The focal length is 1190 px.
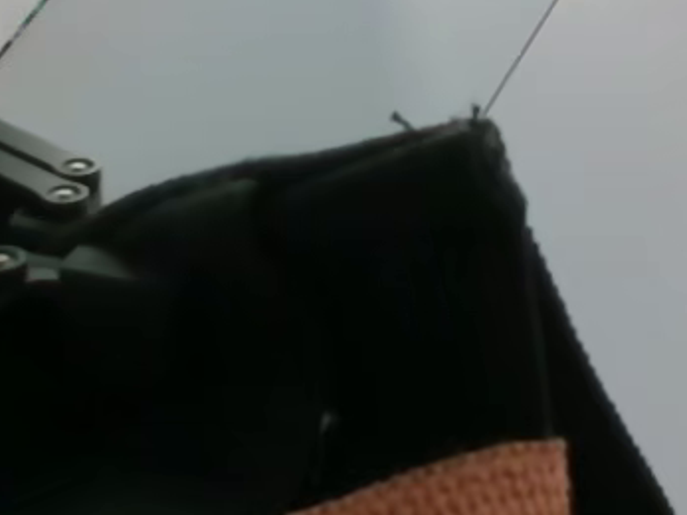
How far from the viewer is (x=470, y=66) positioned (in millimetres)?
806

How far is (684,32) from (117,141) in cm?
39.4

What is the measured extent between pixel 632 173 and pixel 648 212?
0.030 meters

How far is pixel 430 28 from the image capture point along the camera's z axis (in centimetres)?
83.6

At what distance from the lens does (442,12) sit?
841 mm

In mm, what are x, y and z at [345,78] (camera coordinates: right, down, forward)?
(1, -124, 837)

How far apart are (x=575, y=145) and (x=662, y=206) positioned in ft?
0.236

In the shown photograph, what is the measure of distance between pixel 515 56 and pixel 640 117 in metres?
0.099

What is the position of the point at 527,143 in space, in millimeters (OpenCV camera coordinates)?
(114, -70, 756)

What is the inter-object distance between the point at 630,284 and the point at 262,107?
300 mm

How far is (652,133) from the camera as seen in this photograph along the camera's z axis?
729 mm

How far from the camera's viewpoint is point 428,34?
835mm

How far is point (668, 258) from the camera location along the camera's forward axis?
68.0 cm

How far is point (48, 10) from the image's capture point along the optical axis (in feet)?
3.246

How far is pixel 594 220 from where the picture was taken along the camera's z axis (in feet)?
2.325

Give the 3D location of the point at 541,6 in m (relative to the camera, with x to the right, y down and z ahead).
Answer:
(0.130, -0.165, 0.813)

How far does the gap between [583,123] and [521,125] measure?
38 mm

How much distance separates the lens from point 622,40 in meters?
0.776
